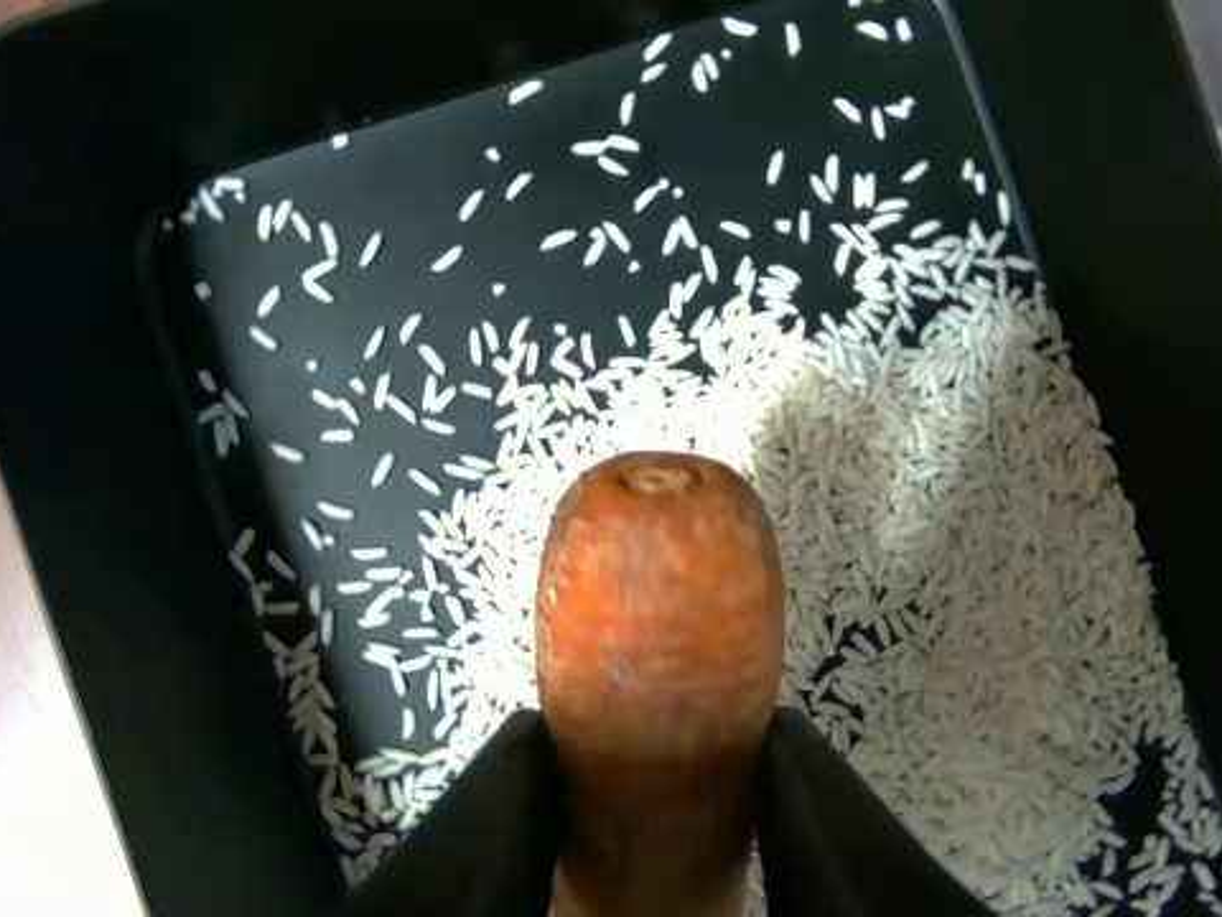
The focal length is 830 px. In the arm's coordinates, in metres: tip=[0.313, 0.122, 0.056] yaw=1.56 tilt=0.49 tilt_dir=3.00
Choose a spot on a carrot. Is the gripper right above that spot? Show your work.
Carrot: at (658, 584)
Going straight down, the gripper lands at: (637, 752)
Gap right in the image: about 0.001 m
Gap up in the image: about 0.021 m
Image right, in the arm's axes = (cos(yaw), sin(yaw)) = (cos(1.56), sin(1.56)) = (0.011, 1.000)
Image up, in the arm's axes = (-sin(yaw), cos(yaw)) = (-1.000, 0.011)
Move = gap right * image right + gap up * image up = 0.001 * (0.011, 1.000) + 0.021 * (-1.000, 0.011) = (-0.021, 0.001) m
Target = tip + move = (0.313, 0.122) + (-0.021, 0.001) = (0.292, 0.123) m
Length of the move = sqrt((-0.021)^2 + 0.001^2) = 0.021 m
Lined up (within 0.02 m)? 0.021 >= 0.02, so no
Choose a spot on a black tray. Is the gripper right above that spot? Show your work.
Black tray: at (126, 98)
Going straight down, the gripper lands at: (637, 752)
Gap right in the image: about -0.084 m
Gap up in the image: about 0.095 m
Image right, in the arm's axes = (cos(yaw), sin(yaw)) = (cos(1.56), sin(1.56)) = (0.011, 1.000)
Image up, in the arm's axes = (-sin(yaw), cos(yaw)) = (-1.000, 0.011)
Move = gap right * image right + gap up * image up = -0.084 * (0.011, 1.000) + 0.095 * (-1.000, 0.011) = (-0.096, -0.083) m
Target = tip + move = (0.313, 0.122) + (-0.096, -0.083) = (0.217, 0.039) m
Length of the move = sqrt((-0.096)^2 + (-0.083)^2) = 0.127 m
Lined up (within 0.02 m)? 0.127 >= 0.02, so no
